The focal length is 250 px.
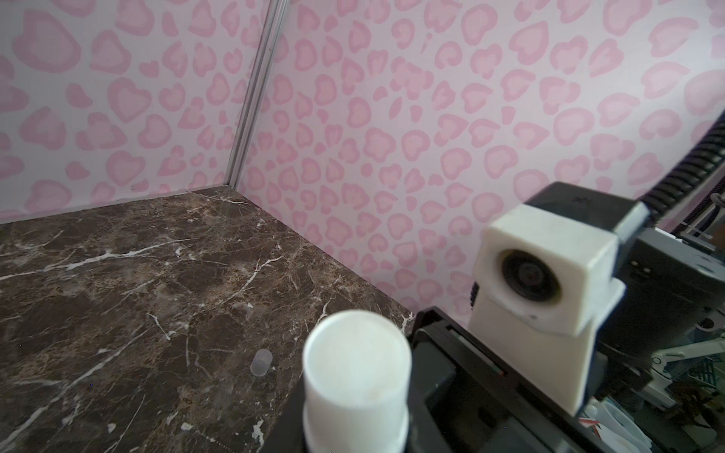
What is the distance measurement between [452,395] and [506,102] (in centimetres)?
65.7

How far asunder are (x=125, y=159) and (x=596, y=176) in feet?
3.26

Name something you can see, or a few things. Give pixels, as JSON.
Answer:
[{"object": "small clear cap", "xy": [261, 362]}]

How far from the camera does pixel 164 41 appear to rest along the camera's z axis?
48.0 cm

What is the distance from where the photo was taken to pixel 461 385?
76 mm

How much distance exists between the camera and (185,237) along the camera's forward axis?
0.52 meters

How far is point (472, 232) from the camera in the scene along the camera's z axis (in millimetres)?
654

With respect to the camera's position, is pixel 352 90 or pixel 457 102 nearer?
pixel 457 102

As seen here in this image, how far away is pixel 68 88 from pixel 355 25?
0.57 meters

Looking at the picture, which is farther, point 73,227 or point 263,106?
point 263,106

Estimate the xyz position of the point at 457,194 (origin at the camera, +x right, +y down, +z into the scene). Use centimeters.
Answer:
(26.6, -7.3, 64.5)

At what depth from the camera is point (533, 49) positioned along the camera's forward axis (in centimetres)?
53.5

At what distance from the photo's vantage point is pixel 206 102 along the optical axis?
617 millimetres

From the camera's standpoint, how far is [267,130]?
75.9 cm

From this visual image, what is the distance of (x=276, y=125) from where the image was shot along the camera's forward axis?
2.451 feet

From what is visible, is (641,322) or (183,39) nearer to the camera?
(641,322)

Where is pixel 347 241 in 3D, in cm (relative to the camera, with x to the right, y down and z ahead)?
(-1.8, 4.4, 76.7)

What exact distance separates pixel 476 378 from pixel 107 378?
0.39 m
